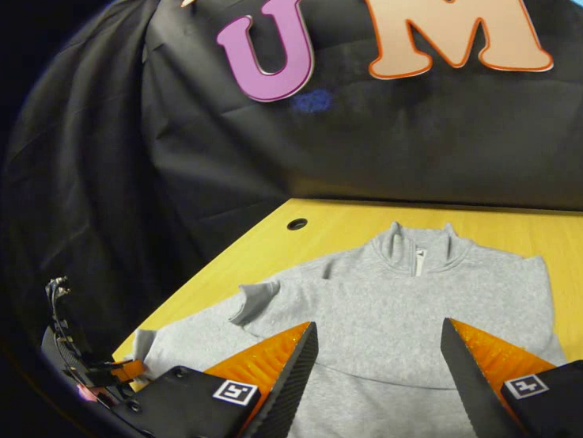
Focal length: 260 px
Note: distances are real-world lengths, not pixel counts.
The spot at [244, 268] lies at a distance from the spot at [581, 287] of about 66.3 centimetres.
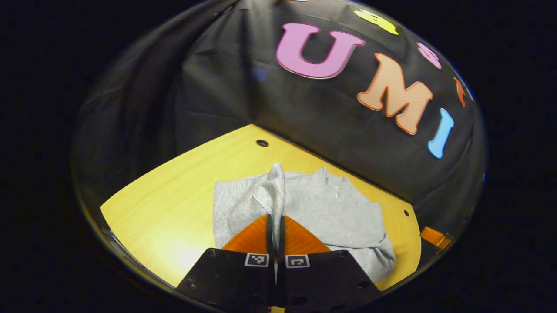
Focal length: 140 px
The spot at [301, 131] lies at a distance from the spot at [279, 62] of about 33.3 centimetres.
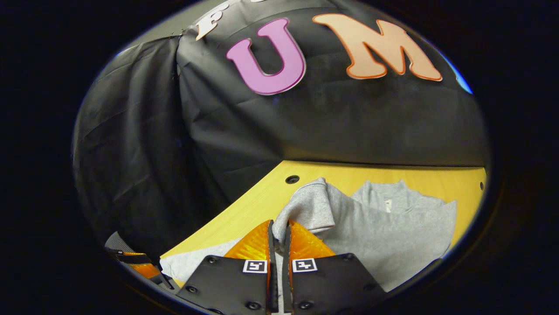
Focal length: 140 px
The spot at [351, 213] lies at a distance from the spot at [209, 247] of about 36.9 centimetres.
